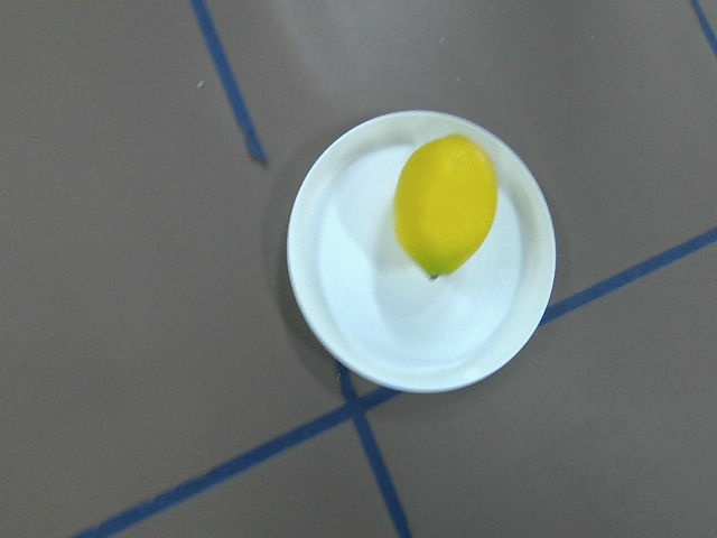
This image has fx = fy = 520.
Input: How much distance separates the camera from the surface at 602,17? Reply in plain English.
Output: The surface at 602,17 sits 41.9 cm from the camera.
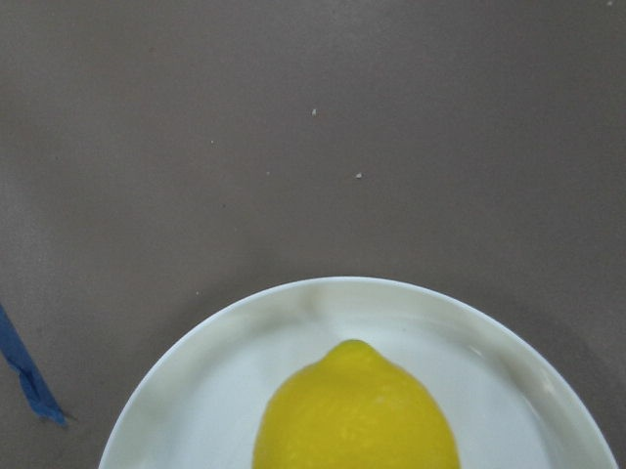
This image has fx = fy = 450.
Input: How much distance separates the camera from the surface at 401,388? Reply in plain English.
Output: The surface at 401,388 sits 13.3 cm from the camera.
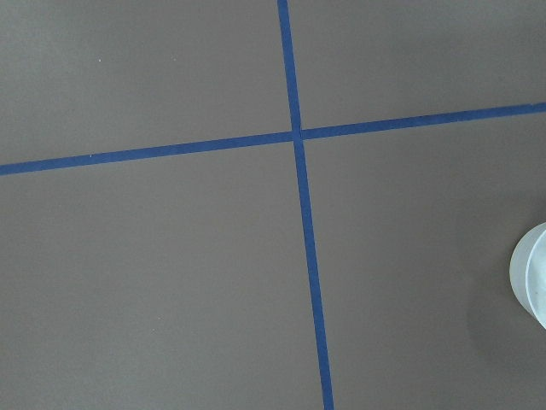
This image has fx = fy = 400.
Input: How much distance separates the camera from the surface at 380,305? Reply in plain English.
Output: The surface at 380,305 sits 39.0 cm from the camera.
